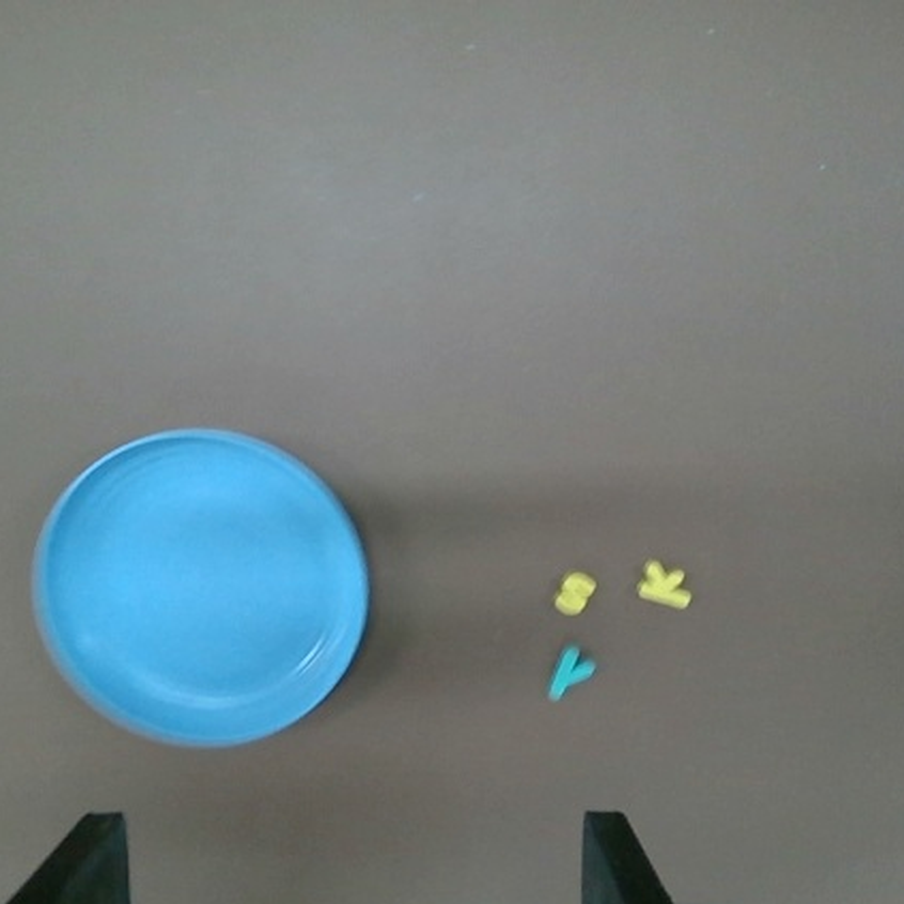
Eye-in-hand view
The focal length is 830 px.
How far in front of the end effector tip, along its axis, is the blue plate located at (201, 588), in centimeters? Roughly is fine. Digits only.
36
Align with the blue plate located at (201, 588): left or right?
left
